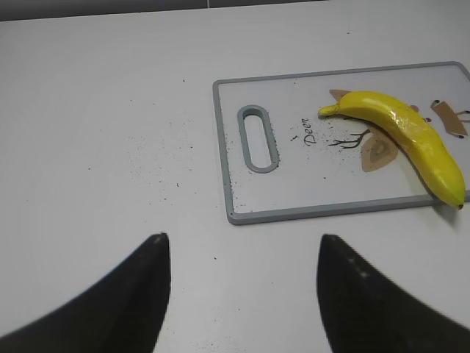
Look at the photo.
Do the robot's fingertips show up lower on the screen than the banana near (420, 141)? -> yes
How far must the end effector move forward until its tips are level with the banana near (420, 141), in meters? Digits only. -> 0.276
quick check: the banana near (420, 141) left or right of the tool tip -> right
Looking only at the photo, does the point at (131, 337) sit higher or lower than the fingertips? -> lower
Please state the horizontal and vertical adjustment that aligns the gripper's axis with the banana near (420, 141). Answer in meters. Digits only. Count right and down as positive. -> [0.194, 0.041]
